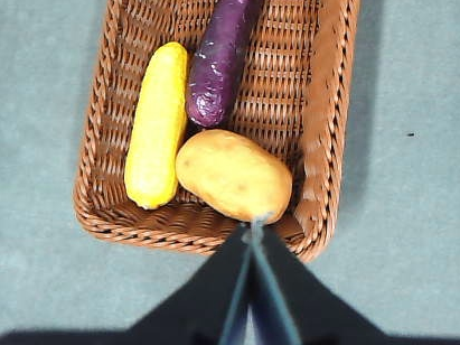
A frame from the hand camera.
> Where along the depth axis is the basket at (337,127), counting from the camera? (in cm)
about 35 centimetres
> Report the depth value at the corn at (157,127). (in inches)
about 15 inches
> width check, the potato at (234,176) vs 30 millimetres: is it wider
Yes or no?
yes
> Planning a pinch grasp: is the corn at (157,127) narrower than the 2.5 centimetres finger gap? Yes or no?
no
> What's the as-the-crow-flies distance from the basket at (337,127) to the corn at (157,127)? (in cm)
about 13 centimetres
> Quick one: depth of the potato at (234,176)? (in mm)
about 346 millimetres
